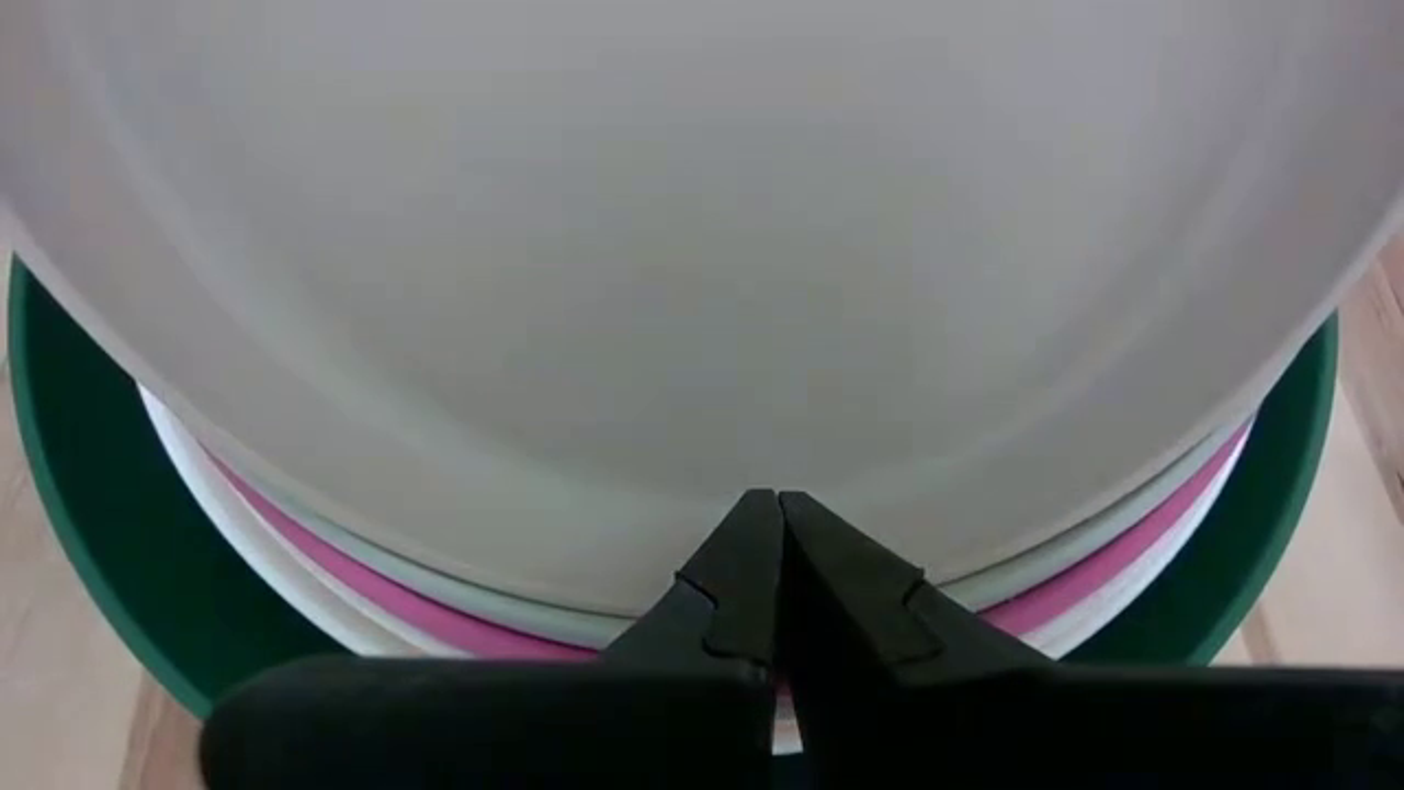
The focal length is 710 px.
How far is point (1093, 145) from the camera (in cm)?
12.1
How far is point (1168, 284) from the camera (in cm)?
11.6
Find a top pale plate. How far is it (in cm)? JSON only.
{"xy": [703, 264], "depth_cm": 12.5}
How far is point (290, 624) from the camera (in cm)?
11.7
